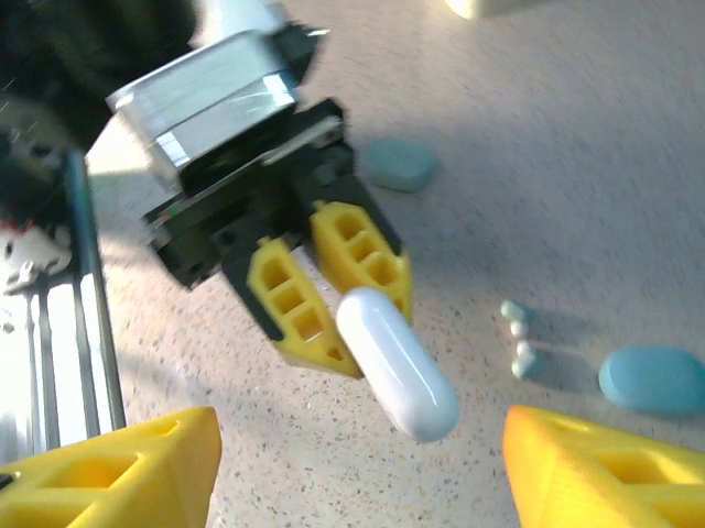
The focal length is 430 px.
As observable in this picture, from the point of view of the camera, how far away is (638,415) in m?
0.277

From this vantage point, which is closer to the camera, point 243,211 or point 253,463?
point 243,211

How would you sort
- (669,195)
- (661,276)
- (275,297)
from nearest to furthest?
(275,297)
(661,276)
(669,195)

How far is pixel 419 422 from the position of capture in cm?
13.7

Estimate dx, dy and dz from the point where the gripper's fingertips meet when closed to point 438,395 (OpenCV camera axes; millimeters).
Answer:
(26, 6, 46)

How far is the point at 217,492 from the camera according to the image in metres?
0.283

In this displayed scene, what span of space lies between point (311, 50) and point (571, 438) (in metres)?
0.118

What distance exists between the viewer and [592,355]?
29.7cm

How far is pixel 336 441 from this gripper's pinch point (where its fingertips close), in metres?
0.214

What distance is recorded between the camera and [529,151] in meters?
0.385

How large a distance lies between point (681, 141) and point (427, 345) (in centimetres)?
29.1

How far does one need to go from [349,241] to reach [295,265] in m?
0.024

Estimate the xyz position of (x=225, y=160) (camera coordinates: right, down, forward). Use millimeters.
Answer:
(-38, -32, 129)

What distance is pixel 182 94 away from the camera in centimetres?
10.6

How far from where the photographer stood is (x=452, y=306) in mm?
326

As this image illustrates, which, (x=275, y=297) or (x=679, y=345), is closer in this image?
(x=275, y=297)

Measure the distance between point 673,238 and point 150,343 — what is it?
417 mm

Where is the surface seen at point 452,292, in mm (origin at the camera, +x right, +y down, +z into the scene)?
(75, 18, 331)

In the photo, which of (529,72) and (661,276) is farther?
(529,72)

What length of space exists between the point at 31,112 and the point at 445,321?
0.909 ft

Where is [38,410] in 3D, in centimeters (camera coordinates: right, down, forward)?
(-23.9, 10.8, 32.2)

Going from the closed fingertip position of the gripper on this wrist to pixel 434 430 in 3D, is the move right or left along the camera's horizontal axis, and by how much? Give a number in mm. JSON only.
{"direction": "right", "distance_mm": 24}

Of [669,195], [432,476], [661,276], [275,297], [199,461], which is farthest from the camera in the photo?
[669,195]

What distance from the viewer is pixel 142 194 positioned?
1.349 feet

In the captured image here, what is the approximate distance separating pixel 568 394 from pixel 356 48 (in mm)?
405

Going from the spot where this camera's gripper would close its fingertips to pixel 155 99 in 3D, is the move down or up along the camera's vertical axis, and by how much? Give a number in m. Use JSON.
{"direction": "up", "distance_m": 0.076}

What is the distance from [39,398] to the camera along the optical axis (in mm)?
326
